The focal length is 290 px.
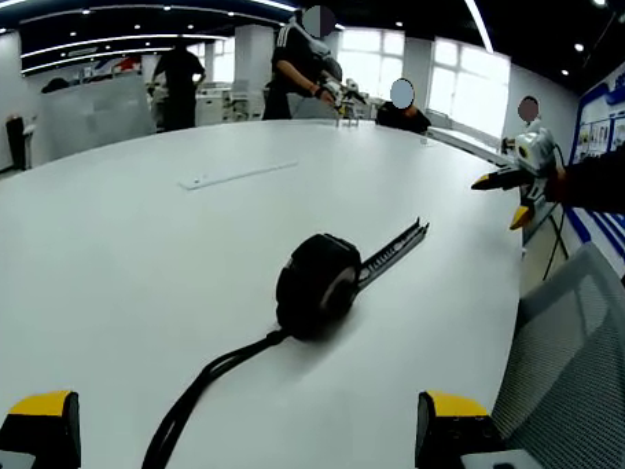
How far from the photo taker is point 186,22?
15.076 ft

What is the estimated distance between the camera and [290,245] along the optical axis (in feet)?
1.299

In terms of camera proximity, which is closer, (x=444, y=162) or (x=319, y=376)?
(x=319, y=376)

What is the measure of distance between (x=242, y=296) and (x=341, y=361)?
0.124 meters

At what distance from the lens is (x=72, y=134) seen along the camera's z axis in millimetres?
753

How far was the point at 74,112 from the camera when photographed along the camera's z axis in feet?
2.452

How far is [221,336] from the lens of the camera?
0.244 meters

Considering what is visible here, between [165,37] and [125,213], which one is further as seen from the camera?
[165,37]

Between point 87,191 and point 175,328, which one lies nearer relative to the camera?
point 175,328

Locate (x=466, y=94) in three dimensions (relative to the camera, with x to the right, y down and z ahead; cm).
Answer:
(296.2, -262.1, 443.7)

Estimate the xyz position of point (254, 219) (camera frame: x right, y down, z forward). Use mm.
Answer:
(-89, -24, 446)

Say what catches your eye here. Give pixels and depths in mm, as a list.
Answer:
- strap [192,398]: 179 mm
- tape measure [317,281]: 229 mm

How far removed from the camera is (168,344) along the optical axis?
0.222m

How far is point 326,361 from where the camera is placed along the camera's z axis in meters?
0.240

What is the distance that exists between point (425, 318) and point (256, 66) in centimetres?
651.8

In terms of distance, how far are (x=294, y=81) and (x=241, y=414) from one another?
5.062 feet

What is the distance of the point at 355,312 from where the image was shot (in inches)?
11.85

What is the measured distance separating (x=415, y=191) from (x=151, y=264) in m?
0.618
